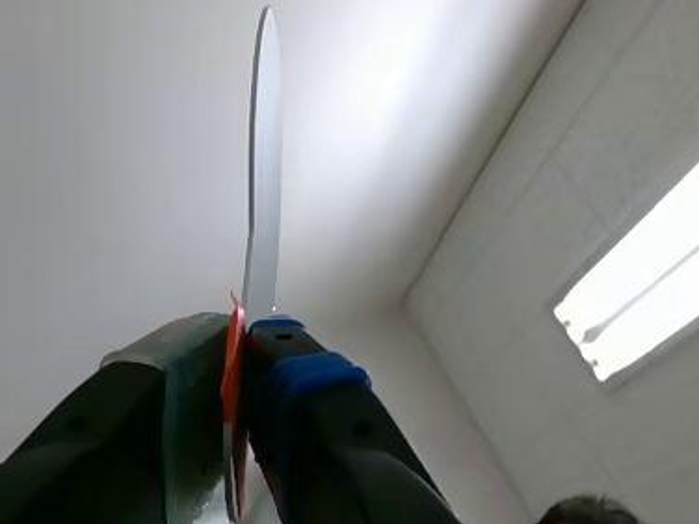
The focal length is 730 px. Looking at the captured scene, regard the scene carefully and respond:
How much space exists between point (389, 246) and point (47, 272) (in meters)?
1.110

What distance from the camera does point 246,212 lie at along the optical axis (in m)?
1.854

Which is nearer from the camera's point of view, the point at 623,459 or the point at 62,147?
the point at 62,147

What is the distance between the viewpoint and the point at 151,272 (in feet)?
6.139

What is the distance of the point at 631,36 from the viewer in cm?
162.6

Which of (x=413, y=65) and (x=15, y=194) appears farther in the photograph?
(x=413, y=65)

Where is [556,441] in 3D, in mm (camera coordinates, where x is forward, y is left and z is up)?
(2300, -654, -570)

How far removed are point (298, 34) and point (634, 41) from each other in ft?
2.402

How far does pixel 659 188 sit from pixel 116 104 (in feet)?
3.846

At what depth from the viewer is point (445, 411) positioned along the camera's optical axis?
8.951 feet

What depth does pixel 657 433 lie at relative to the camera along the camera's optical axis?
1.895m

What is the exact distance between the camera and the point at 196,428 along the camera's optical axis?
105 millimetres

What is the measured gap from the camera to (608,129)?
1.749m

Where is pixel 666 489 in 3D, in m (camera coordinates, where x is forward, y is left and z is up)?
(1.931, -0.844, -0.608)

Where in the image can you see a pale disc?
[263, 142]

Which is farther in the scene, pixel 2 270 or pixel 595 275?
pixel 595 275

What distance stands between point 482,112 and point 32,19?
117.9 cm

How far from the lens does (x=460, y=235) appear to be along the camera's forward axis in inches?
94.71
